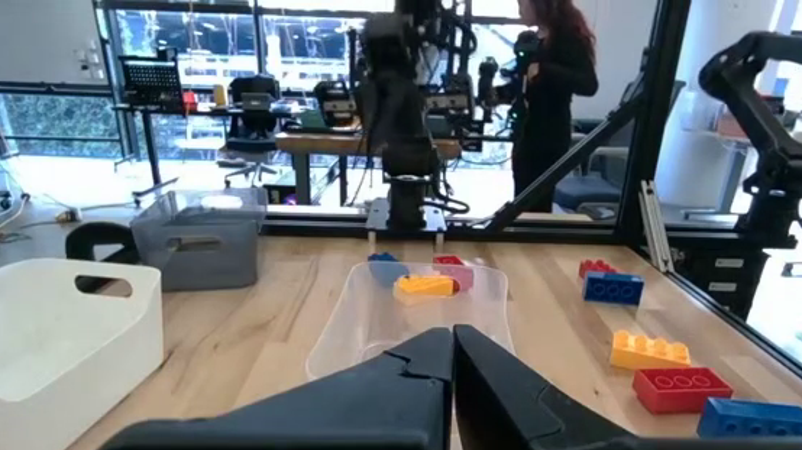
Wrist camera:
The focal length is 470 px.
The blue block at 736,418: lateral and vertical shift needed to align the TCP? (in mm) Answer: Relative to where the gripper currently aims, the blue block at 736,418 lies 226 mm to the right and 163 mm down.
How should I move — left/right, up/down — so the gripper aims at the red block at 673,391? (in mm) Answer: Centering the claw on the red block at 673,391 means moving it 203 mm to the right and 168 mm down.
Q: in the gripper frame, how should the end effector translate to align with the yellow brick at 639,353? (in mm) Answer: The alignment correction needed for the yellow brick at 639,353 in the end effector's frame is 203 mm to the right and 169 mm down.
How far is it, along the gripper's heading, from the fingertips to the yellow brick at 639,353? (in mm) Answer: The approach depth from the fingertips to the yellow brick at 639,353 is about 281 mm.
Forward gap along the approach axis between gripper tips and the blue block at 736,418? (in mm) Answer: The gripper's remaining advance to be level with the blue block at 736,418 is 180 mm.
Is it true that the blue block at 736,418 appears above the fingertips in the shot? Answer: No.
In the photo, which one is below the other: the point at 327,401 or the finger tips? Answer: The point at 327,401 appears below the finger tips in the photo.
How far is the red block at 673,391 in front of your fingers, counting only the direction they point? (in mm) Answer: To be level with the red block at 673,391, the gripper must still advance 220 mm.
